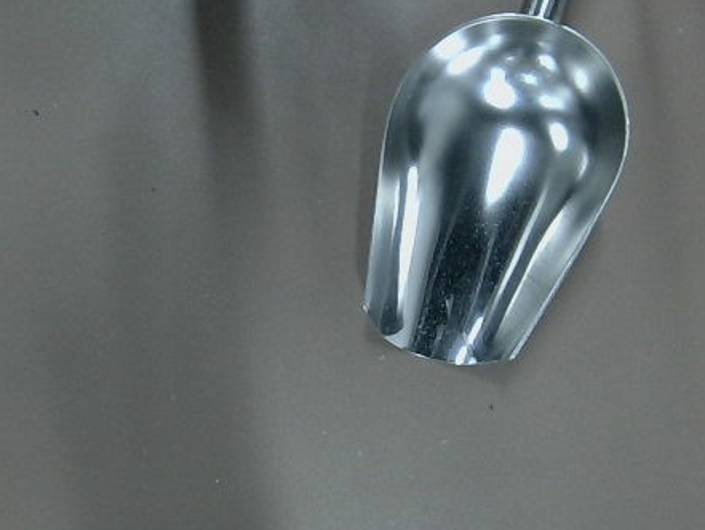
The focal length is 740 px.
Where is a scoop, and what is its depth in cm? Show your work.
Pixel: (499, 189)
Edge pixels: (392, 107), (623, 165)
Apparent span = √((623 - 392)² + (165 - 107)²) = 238 px
Actual span ≈ 10.0 cm
Depth = focal length · actual span / apparent span = 740 · 10.0 / 238 = 31.1 cm
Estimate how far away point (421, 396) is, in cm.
34.1
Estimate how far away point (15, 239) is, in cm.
34.3
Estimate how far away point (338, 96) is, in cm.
34.1
